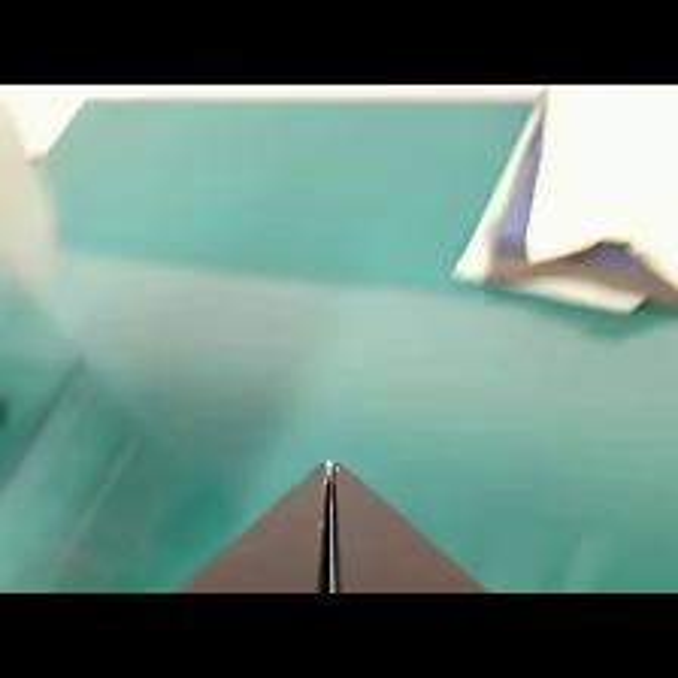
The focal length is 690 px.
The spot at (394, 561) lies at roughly 11.3 centimeters from the camera.
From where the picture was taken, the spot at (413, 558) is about 11.6 centimeters away.
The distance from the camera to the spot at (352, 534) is 13.0 centimeters.
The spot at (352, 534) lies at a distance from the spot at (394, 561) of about 1.7 centimeters.
